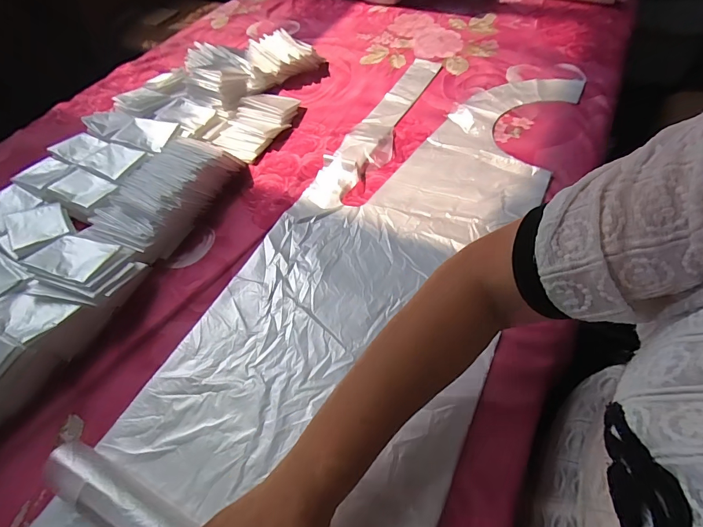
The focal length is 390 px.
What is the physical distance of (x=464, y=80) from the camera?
697 millimetres

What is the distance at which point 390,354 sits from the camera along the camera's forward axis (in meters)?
0.289

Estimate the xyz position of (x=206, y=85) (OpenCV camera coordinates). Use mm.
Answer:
(-240, -293, 641)

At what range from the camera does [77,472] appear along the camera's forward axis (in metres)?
0.319

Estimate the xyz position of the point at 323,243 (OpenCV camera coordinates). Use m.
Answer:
(-0.035, -0.025, 0.493)

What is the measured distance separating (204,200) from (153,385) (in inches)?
10.01

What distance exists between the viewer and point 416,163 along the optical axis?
0.571 metres

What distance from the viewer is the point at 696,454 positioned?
18.1 cm

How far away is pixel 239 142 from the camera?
2.011ft

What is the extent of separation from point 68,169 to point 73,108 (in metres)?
0.256

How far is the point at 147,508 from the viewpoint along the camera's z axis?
1.000ft

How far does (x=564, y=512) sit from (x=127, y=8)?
187.2 centimetres

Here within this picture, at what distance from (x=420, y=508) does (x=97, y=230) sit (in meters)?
0.474

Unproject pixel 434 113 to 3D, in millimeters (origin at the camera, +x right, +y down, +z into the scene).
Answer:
(137, -248, 640)

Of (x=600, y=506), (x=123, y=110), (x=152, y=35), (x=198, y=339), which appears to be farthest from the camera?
(x=152, y=35)

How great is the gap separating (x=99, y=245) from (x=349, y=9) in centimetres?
78.1

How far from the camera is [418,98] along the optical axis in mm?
669

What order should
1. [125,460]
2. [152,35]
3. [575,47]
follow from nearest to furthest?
[125,460], [575,47], [152,35]

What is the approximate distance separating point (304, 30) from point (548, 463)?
0.907 m

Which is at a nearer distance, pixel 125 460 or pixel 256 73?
pixel 125 460

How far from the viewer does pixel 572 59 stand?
69.4 centimetres

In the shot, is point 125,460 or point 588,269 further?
point 125,460

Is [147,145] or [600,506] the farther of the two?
[147,145]
